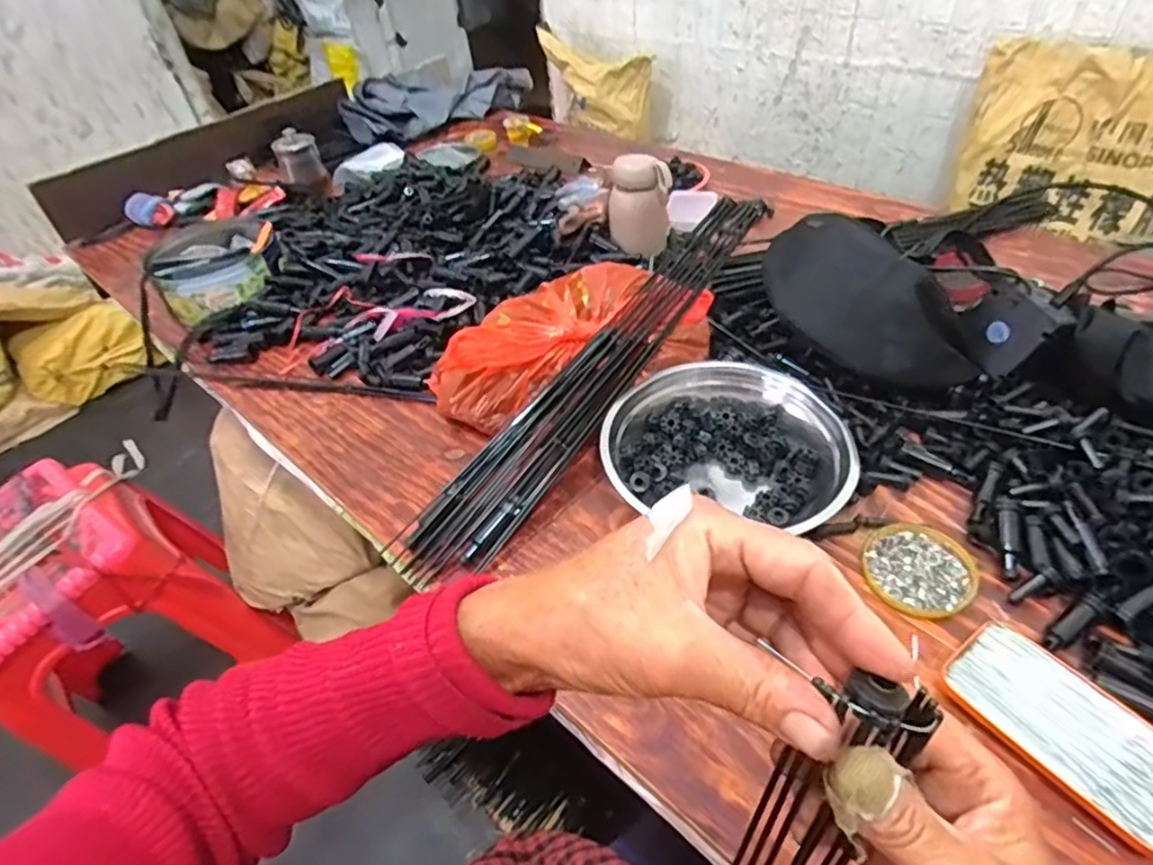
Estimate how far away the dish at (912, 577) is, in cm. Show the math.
Endpoints: (862, 572), (978, 573)
Actual size ≈ 9.8 cm
Size in the image = sqrt((978 - 862)^2 + (573 - 572)^2) = 116 px
Focal length ≈ 630 px
Depth = focal length * actual size / size in the image = 630 * 9.8 / 116 = 53.2 cm
